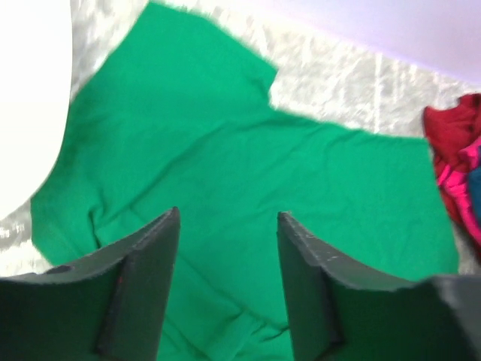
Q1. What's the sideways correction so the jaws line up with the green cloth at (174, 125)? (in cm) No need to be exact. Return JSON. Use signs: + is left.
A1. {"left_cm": 6}

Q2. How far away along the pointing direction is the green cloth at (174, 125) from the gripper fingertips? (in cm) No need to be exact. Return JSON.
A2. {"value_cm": 16}

